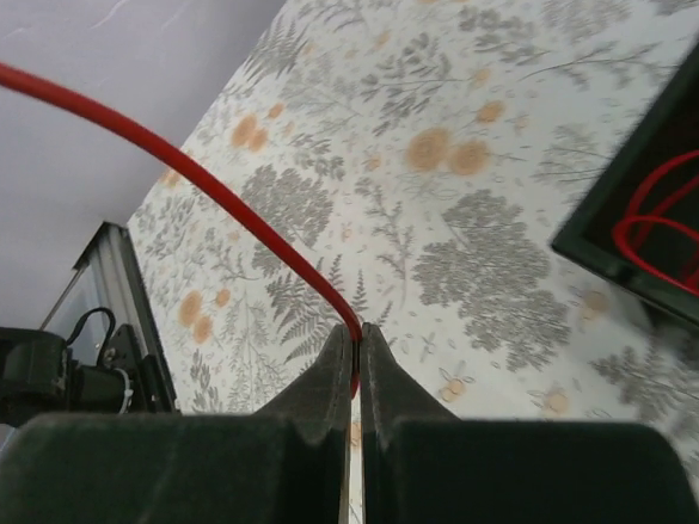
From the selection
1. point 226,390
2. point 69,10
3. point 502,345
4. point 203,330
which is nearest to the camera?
point 502,345

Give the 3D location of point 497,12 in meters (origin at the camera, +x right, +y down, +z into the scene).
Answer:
(0.120, -0.202, 0.379)

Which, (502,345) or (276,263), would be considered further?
(276,263)

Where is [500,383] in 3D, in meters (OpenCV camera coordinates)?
(0.089, 0.072, 0.274)

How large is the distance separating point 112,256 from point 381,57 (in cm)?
48.5

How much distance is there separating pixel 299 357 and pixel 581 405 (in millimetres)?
216

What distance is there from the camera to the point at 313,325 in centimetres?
38.5

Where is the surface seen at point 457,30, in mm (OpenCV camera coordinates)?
(92, -198, 401)

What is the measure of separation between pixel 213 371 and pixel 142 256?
0.254 meters

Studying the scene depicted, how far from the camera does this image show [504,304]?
28.8cm

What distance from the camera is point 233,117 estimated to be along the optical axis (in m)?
0.600

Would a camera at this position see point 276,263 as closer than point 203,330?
Yes

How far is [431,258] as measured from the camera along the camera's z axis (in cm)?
33.5

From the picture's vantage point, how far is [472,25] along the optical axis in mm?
391

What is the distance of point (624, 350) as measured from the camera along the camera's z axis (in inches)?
9.38

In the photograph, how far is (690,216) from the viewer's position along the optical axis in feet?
0.763

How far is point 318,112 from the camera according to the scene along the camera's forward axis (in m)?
0.485

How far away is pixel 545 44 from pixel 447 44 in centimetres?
9.1

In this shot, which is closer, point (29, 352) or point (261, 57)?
point (29, 352)

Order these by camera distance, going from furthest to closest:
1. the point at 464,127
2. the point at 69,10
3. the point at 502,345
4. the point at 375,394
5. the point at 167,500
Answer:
the point at 69,10
the point at 464,127
the point at 502,345
the point at 375,394
the point at 167,500

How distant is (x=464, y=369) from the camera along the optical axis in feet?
0.953

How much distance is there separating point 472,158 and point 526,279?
0.106 m

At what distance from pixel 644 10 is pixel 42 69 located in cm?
63.7
